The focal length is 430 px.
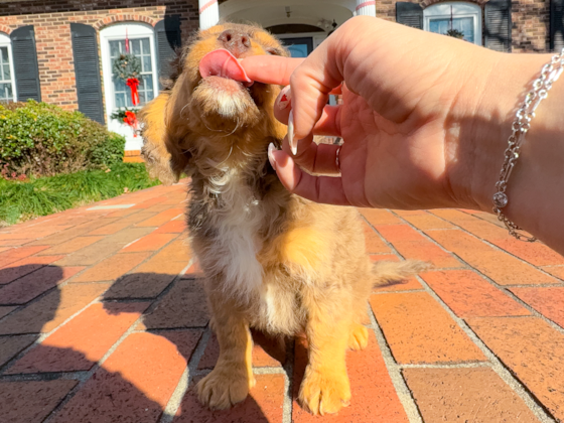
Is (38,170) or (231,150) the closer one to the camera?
(231,150)

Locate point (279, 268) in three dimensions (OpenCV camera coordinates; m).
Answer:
(-0.01, 0.24, 1.86)

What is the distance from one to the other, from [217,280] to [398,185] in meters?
1.00

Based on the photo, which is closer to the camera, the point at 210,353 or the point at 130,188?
the point at 210,353

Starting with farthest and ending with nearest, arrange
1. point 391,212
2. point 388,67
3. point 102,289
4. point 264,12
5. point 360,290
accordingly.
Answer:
point 264,12 > point 391,212 > point 102,289 > point 360,290 > point 388,67

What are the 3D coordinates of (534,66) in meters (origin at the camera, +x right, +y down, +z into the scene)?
(0.59, -0.34, 0.98)

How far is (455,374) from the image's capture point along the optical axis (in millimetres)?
1729

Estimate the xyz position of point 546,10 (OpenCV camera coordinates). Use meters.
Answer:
(7.20, -5.49, 11.39)

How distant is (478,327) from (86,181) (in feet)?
24.9

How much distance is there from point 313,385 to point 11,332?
174 centimetres

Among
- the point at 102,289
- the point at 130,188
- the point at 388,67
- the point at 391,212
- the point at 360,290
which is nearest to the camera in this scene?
the point at 388,67

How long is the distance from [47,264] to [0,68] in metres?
11.9

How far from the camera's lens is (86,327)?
2406mm

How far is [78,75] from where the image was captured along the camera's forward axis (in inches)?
479

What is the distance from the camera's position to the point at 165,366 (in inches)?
78.1

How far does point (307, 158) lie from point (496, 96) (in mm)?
753

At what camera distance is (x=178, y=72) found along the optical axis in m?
2.05

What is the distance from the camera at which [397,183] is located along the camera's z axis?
1283 millimetres

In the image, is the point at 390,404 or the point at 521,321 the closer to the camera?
the point at 390,404

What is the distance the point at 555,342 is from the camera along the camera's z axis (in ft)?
6.29

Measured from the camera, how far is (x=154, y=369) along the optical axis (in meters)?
1.96

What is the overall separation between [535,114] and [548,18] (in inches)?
529

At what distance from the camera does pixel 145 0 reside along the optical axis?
1187 cm
